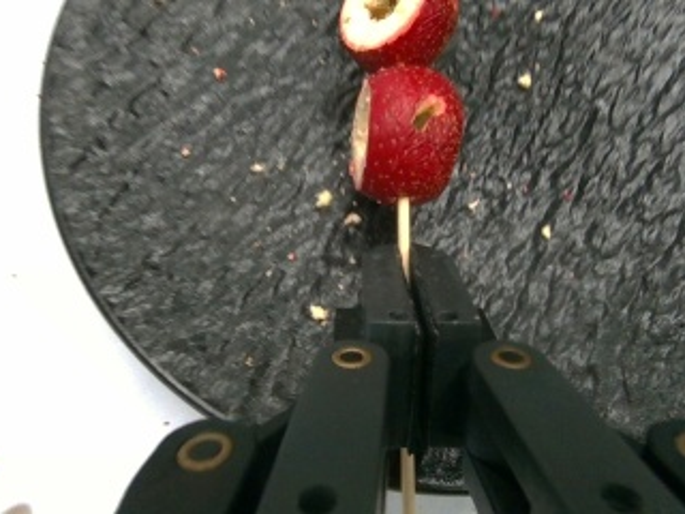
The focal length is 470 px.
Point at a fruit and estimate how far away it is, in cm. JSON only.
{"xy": [407, 125], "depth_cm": 8.5}
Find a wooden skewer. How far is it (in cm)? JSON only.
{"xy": [403, 219], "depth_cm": 9.5}
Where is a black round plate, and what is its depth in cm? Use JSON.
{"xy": [641, 157], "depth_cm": 13.5}
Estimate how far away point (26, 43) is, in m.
0.146
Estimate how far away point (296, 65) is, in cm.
13.7
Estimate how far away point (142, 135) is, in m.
0.121
